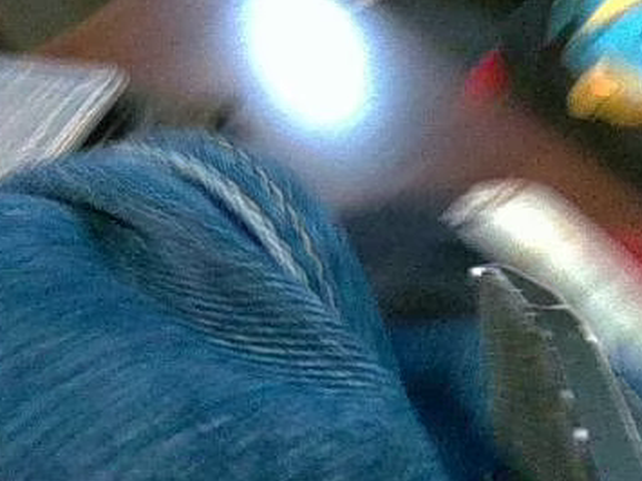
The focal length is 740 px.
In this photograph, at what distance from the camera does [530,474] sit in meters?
0.08

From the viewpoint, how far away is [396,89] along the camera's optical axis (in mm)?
407

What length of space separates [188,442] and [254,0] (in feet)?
1.52

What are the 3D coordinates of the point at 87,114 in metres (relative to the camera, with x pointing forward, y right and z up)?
(0.397, -0.126, 0.068)

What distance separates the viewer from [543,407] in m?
0.08

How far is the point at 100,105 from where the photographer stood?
39.8 cm

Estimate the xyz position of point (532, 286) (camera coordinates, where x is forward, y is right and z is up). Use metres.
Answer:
(0.100, 0.029, -0.006)

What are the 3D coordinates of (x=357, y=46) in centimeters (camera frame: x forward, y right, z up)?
(43.6, 2.2, 11.6)

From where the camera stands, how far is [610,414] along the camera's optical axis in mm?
77

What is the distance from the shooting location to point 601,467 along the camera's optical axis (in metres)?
0.07

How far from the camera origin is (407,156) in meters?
0.38

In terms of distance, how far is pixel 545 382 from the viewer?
0.273ft

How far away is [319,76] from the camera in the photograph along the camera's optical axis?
43.4cm
